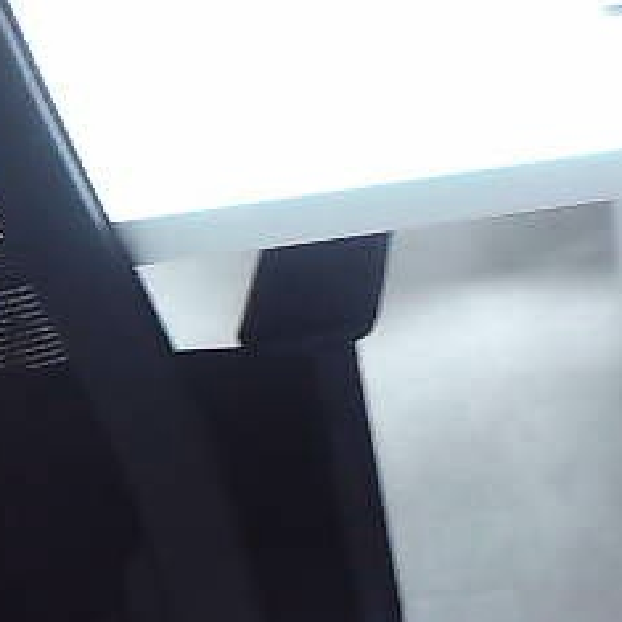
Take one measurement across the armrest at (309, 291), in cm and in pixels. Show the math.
Physical size: about 7.8 cm
Endpoints: (250, 295), (382, 287)
Apparent size = sqrt((382 - 250)^2 + (295 - 287)^2) = 132 px
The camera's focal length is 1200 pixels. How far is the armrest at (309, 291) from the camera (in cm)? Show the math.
Distance from the camera = focal length * physical size / apparent size = 1200 * 7.8 / 132 = 70.9 cm
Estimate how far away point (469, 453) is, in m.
1.523
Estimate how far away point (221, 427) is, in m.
0.694
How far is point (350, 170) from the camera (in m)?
0.543
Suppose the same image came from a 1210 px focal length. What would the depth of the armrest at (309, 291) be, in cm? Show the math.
Distance from the camera = focal length * physical size / apparent size = 1210 * 7.8 / 132 = 71.5 cm
